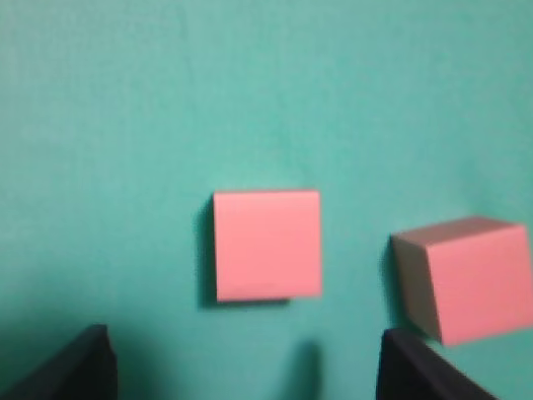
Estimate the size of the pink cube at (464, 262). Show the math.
Physical span ≈ 3.9 cm
Edge pixels: (456, 221), (479, 338)
Span in the image = √((479 - 456)² + (338 - 221)²) = 119 px
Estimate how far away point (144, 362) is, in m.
0.171
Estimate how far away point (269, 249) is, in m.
0.141
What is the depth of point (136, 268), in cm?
16.8
